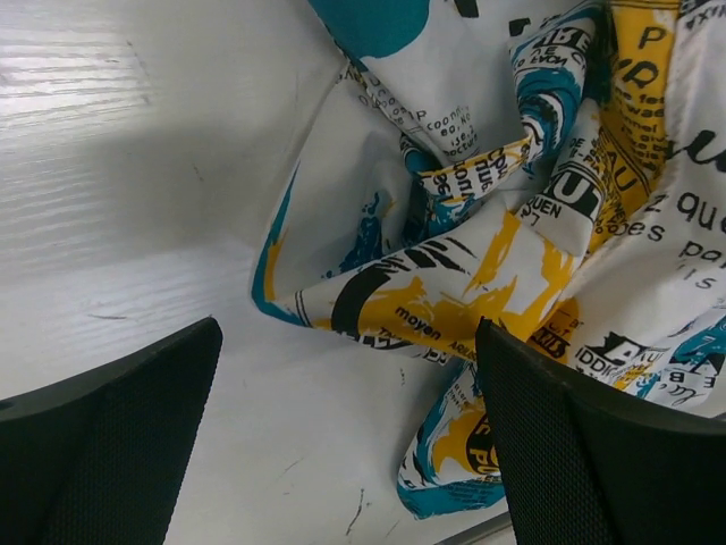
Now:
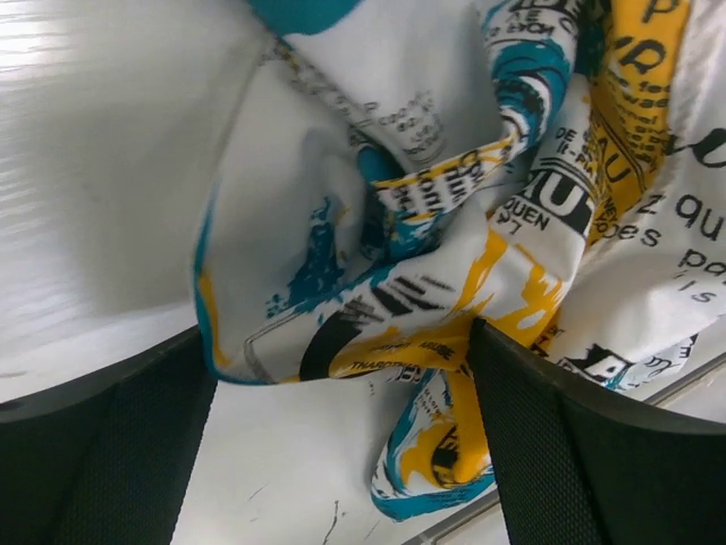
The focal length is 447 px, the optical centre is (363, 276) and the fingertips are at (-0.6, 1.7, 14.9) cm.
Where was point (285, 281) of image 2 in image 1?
[337, 261]
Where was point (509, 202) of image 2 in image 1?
[530, 200]
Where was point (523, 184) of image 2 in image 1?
[543, 188]
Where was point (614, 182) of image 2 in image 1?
[623, 190]
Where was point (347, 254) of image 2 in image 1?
[391, 243]
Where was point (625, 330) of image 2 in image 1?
[638, 318]
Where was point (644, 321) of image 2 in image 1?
[655, 309]
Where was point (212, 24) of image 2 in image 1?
[300, 53]
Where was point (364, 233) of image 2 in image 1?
[406, 228]
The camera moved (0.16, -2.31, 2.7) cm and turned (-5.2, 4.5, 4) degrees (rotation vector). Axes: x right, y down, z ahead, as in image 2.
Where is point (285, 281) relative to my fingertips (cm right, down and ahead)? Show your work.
Same point in image 1: (337, 261)
Lens distortion: small
With the camera's turn undone = (337, 261) rotated by (5.2, -4.5, -4) degrees = (299, 223)
Parallax in y = 223 − 281 = -58 px
Pixels from centre = 223 − 276 = -53 px
Depth = (focal length × move down − pixels from centre × move ahead) / parallax = (447 × (-2.31) − (-53) × 2.7) / (-58) = (-1032.57 − (-143.1)) / (-58) = -889.47 / (-58) = 15.3 cm
Right of the camera = (x − centre x) × depth / focal length = (285 − 363) × 15.3 / 447 = -2.7 cm
Down from the camera = (y − centre y) × depth / focal length = (281 − 276) × 15.3 / 447 = 0.2 cm
Offset = (right, down, depth) − fingertips = (-2.7, 0.2, 15.3) − (-0.6, 1.7, 14.9) = (-2.1, -1.5, 0.4) cm
If I closed now, would that point be between the fingertips? maybe
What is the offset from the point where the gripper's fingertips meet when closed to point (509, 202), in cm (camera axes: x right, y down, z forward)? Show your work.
Same point in image 1: (530, 200)
Lens distortion: small
With the camera's turn undone = (530, 200) rotated by (5.2, -4.5, -4) degrees = (487, 150)
Parallax in y = 150 − 202 = -52 px
Pixels from centre = 150 − 276 = -126 px
Depth = (focal length × move down − pixels from centre × move ahead) / parallax = (447 × (-2.31) − (-126) × 2.7) / (-52) = (-1032.57 − (-340.2)) / (-52) = -692.37 / (-52) = 13.3 cm
Right of the camera = (x − centre x) × depth / focal length = (509 − 363) × 13.3 / 447 = 4.3 cm
Down from the camera = (y − centre y) × depth / focal length = (202 − 276) × 13.3 / 447 = -2.2 cm
Offset = (right, down, depth) − fingertips = (4.3, -2.2, 13.3) − (-0.6, 1.7, 14.9) = (4.9, -3.9, -1.6) cm
If I closed now, would that point be between the fingertips? no
